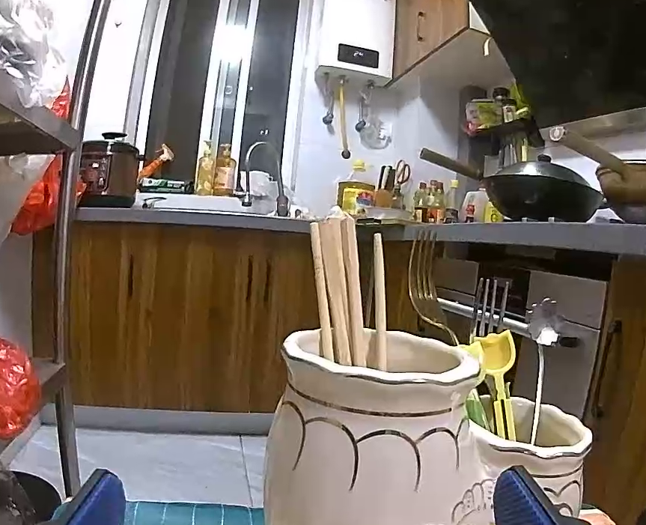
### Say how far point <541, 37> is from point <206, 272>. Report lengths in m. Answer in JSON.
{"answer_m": 1.35}

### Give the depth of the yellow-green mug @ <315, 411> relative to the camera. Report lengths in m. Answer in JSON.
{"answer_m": null}

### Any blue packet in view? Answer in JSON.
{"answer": false}

